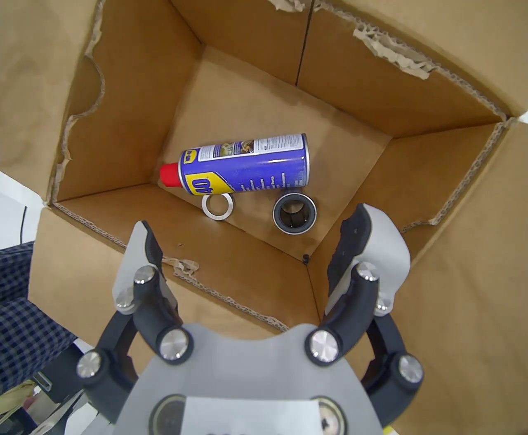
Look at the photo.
<question>Is the breadth of the black bearing @ (293, 214) smaller than 0.02 metres?
1: Yes
2: No</question>
<answer>2</answer>
<question>Can you tell how far the black bearing @ (293, 214) is from the camera?
1: 0.15 metres
2: 0.26 metres
3: 0.09 metres</question>
<answer>2</answer>
<question>What depth would a depth sensor at the camera report for the spray can @ (247, 164)?
1: 0.23 metres
2: 0.14 metres</question>
<answer>1</answer>
